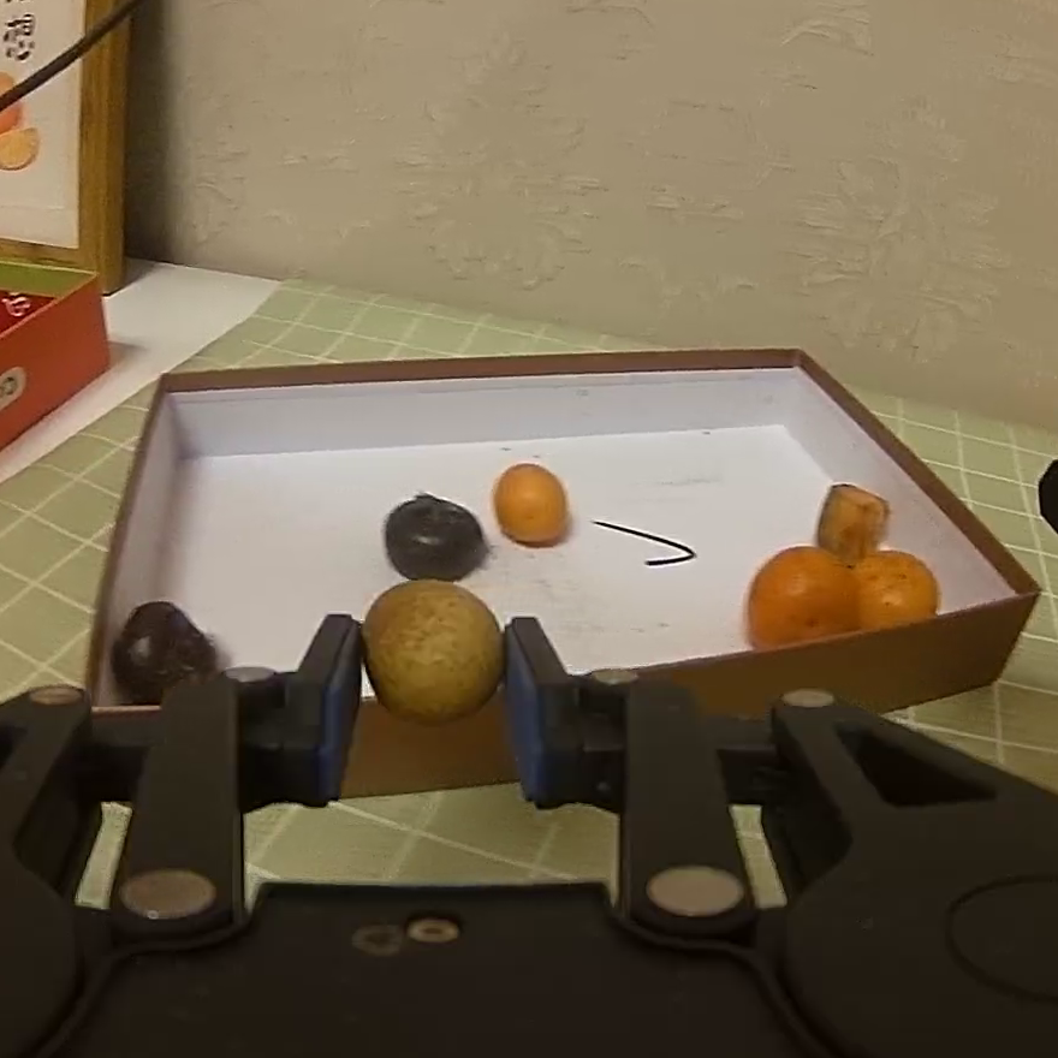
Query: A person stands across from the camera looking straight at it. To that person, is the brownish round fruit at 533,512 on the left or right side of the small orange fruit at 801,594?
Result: right
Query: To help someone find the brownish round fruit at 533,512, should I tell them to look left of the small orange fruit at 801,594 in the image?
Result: yes
